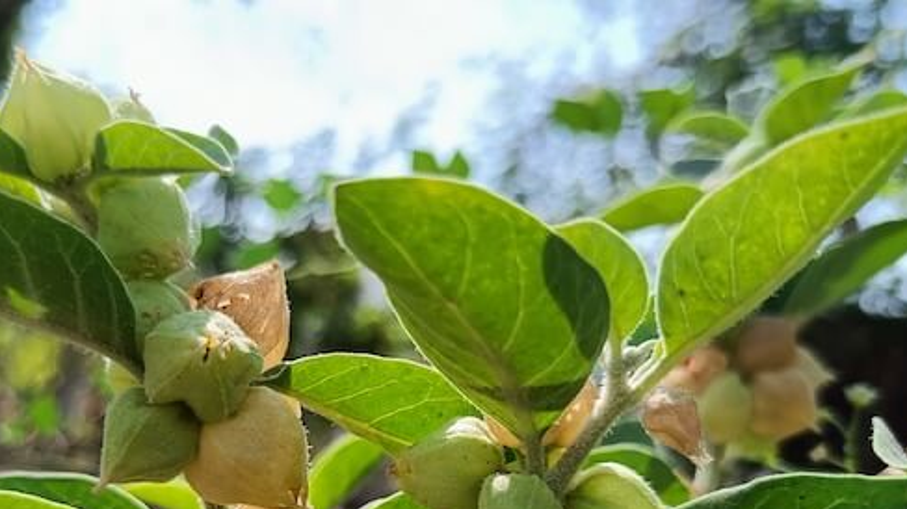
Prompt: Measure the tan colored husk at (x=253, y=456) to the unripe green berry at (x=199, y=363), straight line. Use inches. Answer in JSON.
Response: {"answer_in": 0.6}

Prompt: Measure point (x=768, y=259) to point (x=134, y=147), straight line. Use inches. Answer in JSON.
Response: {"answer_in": 3.3}

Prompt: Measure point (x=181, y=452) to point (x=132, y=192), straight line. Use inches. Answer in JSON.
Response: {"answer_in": 1.5}

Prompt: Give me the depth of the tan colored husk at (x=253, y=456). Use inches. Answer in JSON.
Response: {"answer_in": 10.3}

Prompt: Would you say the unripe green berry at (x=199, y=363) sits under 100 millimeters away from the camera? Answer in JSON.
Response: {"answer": false}

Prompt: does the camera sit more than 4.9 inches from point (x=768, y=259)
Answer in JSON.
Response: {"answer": true}

